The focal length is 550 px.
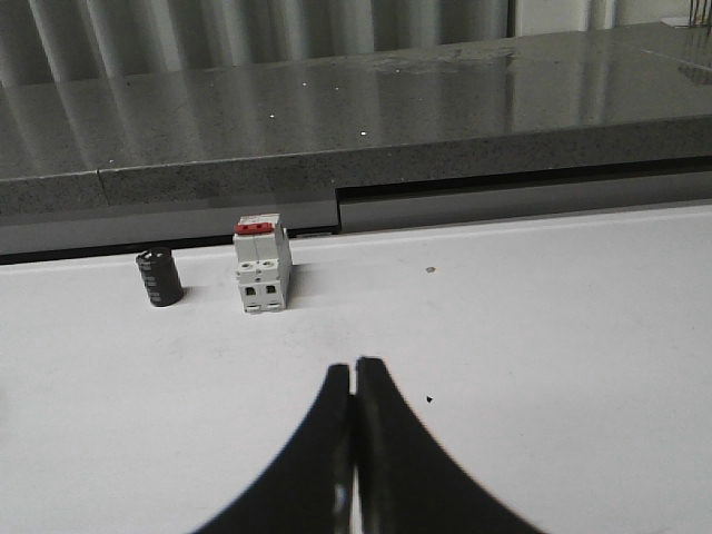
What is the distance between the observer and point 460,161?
0.53m

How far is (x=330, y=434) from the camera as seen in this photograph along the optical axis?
3.29 inches

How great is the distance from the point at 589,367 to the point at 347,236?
0.922ft

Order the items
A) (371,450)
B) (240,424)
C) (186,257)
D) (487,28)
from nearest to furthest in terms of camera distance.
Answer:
1. (371,450)
2. (240,424)
3. (186,257)
4. (487,28)

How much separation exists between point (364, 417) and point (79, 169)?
54.3 cm

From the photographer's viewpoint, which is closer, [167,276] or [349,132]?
[167,276]

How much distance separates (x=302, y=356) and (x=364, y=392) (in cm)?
31.9

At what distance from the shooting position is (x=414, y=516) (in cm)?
6.3

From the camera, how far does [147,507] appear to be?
0.31m

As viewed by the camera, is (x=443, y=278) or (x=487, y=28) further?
(x=487, y=28)

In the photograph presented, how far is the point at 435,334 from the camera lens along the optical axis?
16.41 inches

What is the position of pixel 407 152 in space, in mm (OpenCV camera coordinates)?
(53, -97, 527)

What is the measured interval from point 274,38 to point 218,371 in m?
0.84

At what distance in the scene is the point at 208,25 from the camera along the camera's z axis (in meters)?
1.05

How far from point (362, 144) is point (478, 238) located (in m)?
0.15

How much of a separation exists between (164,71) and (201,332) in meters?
0.80

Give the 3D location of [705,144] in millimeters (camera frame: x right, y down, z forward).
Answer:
(333, -104, 521)

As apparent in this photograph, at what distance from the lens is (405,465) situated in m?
0.07

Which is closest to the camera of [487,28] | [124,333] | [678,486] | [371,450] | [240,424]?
[371,450]

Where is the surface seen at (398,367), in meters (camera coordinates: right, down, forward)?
(0.033, 0.080, 0.388)

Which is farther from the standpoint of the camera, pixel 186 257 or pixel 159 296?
pixel 186 257

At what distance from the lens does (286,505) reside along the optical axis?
6.6cm

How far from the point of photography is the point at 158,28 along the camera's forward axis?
1040 millimetres
